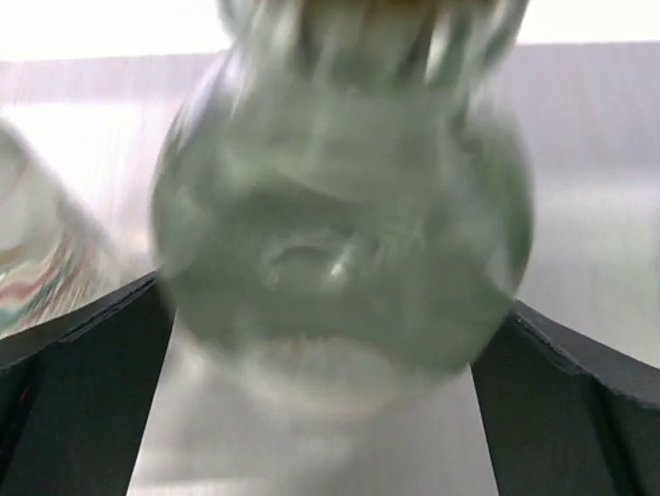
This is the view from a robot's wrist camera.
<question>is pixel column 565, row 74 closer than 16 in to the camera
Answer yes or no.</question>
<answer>yes</answer>
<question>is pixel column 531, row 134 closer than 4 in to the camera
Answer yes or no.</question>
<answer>no</answer>
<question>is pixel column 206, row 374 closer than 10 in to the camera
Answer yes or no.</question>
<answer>yes</answer>
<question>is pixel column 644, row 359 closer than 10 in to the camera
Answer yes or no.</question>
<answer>yes</answer>
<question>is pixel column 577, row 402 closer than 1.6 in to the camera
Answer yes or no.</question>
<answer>no</answer>
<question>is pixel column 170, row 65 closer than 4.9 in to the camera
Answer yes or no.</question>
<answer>no</answer>
